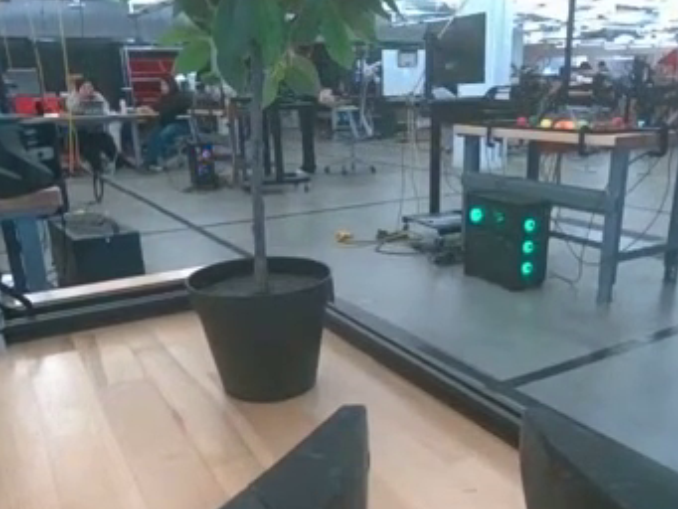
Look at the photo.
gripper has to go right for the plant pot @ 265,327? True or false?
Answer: False.
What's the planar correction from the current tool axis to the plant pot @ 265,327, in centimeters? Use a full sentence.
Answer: The in-plane displacement from the gripper axis to the plant pot @ 265,327 amounts to 10.3cm left and 10.6cm down.
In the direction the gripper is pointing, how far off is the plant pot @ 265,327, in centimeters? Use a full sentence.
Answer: Moving straight along its axis, the tool tip reaches the level of the plant pot @ 265,327 after 38.0cm.
